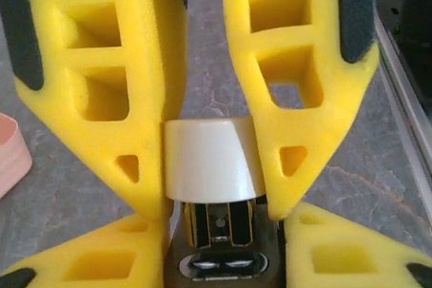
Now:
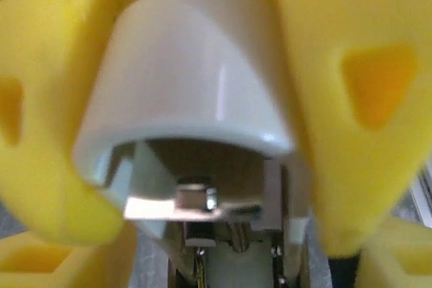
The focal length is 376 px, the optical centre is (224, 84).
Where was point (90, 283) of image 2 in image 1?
on the gripper
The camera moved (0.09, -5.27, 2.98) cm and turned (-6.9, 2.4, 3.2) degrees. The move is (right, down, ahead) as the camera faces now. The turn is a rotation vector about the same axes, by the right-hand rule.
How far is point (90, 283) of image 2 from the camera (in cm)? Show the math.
Same point in image 1: it moves with the camera, so can't triangulate
Estimated depth ≈ 6.8 cm
